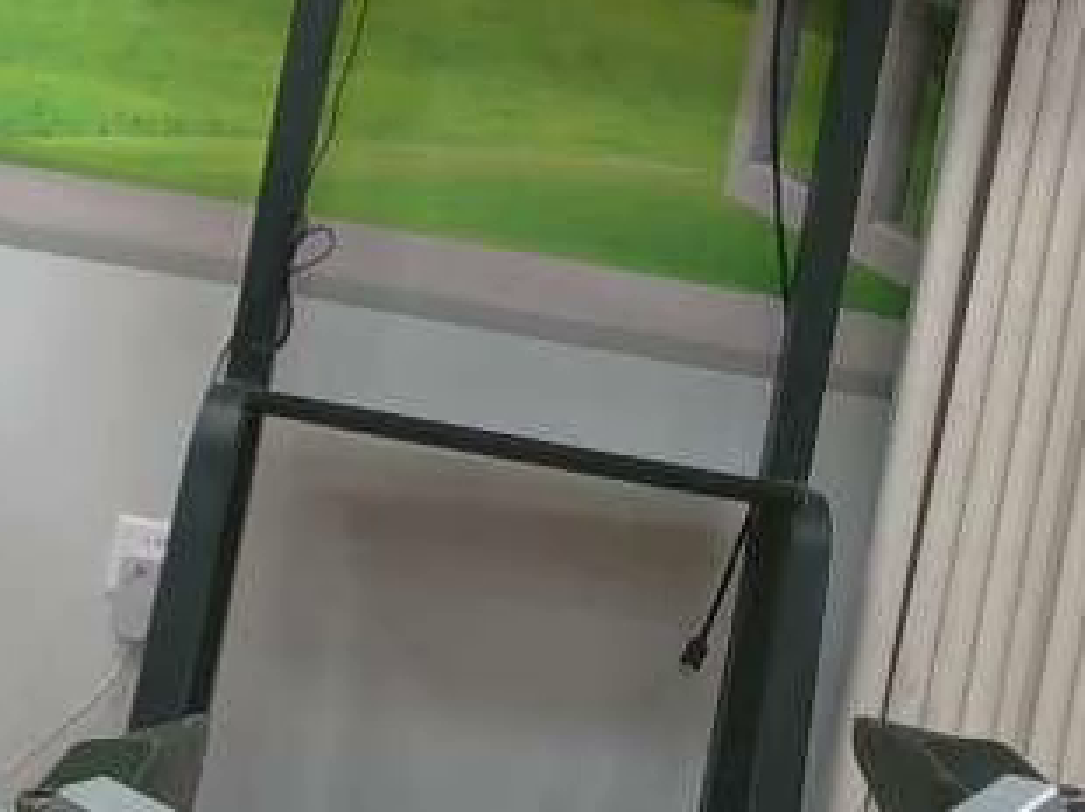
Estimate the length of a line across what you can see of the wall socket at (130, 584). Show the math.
Real span ~ 12.7 cm
Opposite edges: (120, 639), (144, 515)
Span in the image = sqrt((144 - 120)**2 + (639 - 515)**2) = 126 px
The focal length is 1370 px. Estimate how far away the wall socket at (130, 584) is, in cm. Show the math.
Depth = focal length * real span / span in the image = 1370 * 12.7 / 126 = 138.1 cm
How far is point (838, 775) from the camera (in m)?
1.247
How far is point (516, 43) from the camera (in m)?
1.405
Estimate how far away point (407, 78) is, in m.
1.407
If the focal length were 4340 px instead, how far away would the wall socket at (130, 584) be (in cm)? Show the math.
Depth = focal length * real span / span in the image = 4340 * 12.7 / 126 = 437.4 cm
